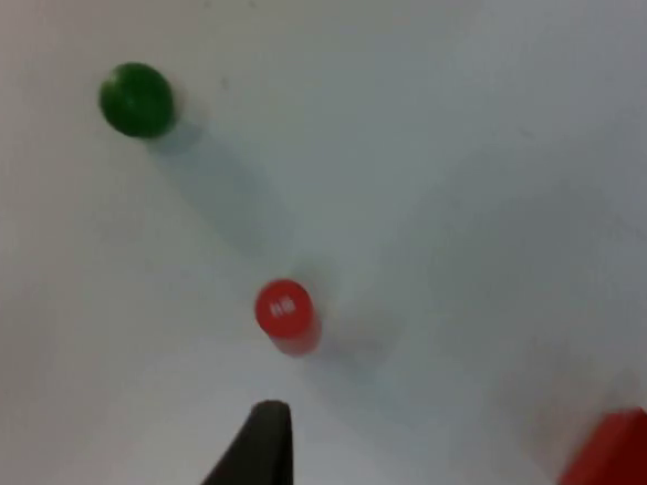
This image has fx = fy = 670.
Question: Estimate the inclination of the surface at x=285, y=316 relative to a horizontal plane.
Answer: 9°.

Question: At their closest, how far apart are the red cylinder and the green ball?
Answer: 0.13 m.

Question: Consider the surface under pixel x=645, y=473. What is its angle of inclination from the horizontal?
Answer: 6°.

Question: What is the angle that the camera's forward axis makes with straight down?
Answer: 19°.

